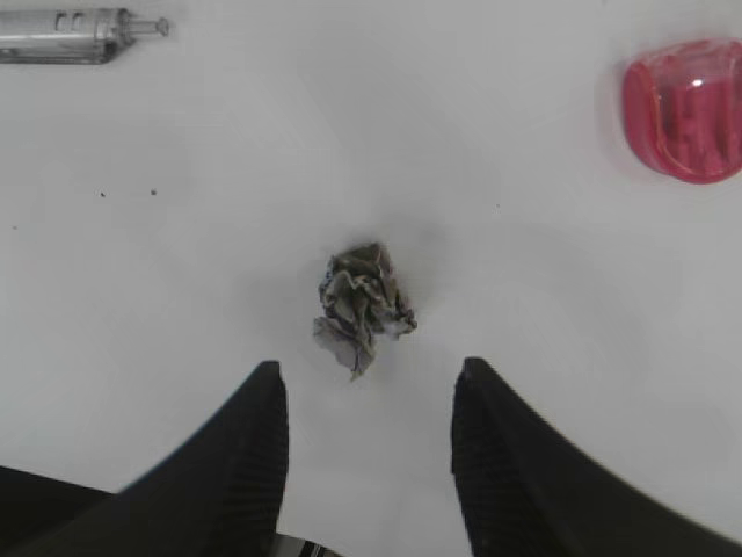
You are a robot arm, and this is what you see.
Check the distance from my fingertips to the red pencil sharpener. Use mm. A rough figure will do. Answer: 123
